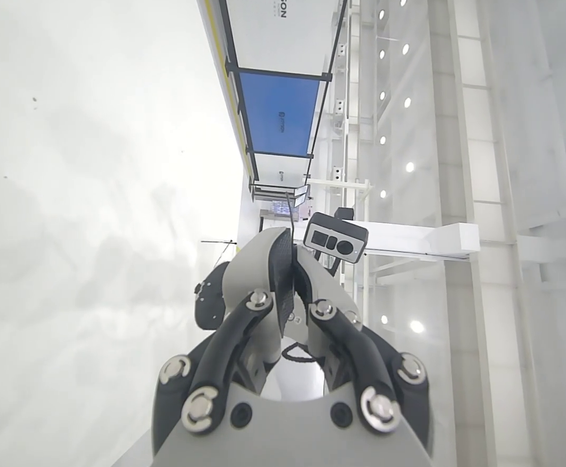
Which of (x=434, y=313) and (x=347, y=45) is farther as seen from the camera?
(x=347, y=45)

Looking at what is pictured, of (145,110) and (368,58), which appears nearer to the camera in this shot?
(145,110)

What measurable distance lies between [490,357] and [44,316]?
4.936 m

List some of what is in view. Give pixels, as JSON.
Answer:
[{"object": "zip tie", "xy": [293, 216]}]

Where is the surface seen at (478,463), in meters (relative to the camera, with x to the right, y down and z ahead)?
(2.885, 3.390, 3.056)

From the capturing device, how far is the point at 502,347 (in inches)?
132.57

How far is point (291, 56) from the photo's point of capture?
223.8 centimetres

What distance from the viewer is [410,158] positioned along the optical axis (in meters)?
5.773

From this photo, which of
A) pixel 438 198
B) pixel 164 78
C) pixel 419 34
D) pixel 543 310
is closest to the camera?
pixel 164 78

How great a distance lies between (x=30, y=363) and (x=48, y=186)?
0.113 m

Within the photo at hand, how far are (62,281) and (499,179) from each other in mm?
6678

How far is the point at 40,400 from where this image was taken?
0.511 feet

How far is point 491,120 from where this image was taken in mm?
4850

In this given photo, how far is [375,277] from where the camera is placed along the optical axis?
593.4 centimetres

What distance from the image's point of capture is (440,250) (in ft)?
15.812

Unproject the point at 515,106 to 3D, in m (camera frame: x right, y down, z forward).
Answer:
(4.529, -2.491, 4.475)

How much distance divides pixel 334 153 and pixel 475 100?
3374mm

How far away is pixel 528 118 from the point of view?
13.970ft
